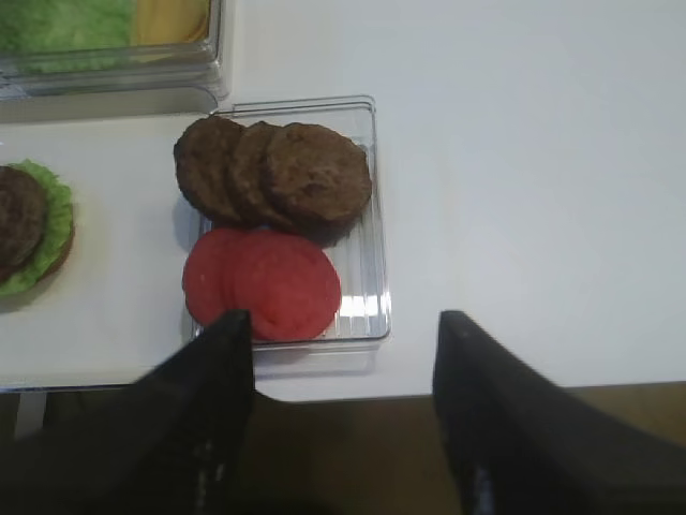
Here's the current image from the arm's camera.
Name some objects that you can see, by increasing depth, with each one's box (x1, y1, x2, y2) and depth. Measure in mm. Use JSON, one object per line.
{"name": "red tomato slice", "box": [182, 229, 245, 326], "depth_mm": 352}
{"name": "red tomato slice", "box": [224, 230, 341, 341], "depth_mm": 370}
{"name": "brown burger patty", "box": [174, 116, 245, 225], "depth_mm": 373}
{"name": "brown burger patty", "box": [227, 122, 295, 231], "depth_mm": 376}
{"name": "brown burger patty", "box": [0, 166, 47, 268], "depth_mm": 393}
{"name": "brown burger patty", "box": [262, 123, 372, 229], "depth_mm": 394}
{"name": "clear plastic tray", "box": [218, 97, 390, 351], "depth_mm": 394}
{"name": "green lettuce leaf", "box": [0, 160, 73, 297], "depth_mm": 405}
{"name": "clear plastic tray", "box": [0, 0, 235, 100], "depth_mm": 424}
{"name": "green lettuce leaf", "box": [0, 0, 135, 73], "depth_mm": 443}
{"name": "yellow cheese slice", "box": [134, 0, 209, 45], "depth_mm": 458}

